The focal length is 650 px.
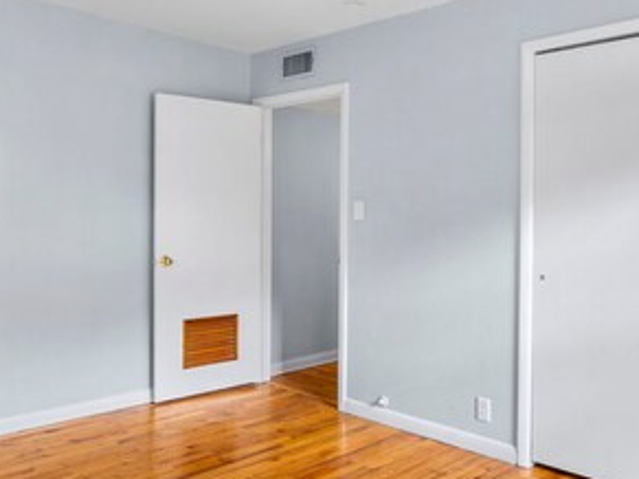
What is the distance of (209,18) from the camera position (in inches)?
159

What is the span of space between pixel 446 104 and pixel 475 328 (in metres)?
1.26

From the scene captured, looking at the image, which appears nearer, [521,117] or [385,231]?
[521,117]

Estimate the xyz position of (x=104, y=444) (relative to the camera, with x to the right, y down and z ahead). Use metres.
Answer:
(-1.18, 1.12, 3.63)

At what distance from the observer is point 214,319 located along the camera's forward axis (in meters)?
4.62

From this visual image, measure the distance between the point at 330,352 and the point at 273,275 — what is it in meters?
0.99

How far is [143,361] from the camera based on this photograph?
14.3 ft

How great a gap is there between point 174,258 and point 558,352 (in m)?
2.49

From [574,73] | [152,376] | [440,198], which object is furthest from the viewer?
[152,376]

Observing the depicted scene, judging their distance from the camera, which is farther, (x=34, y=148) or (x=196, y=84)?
(x=196, y=84)

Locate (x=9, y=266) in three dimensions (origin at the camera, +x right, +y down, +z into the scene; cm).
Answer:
(-177, 15, 375)

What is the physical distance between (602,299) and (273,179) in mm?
2741

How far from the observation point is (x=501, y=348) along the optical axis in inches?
136

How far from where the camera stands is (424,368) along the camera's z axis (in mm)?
3801

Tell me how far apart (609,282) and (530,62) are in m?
1.17

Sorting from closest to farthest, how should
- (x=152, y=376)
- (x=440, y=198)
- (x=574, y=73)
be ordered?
(x=574, y=73) < (x=440, y=198) < (x=152, y=376)

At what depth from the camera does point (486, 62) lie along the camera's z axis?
3.50 m

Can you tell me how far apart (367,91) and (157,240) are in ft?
5.53

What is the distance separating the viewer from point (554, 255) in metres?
3.23

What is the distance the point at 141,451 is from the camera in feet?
11.6

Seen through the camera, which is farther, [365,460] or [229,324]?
[229,324]

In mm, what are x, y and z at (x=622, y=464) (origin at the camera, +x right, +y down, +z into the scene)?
(1400, 1035, 3046)

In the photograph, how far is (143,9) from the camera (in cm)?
392
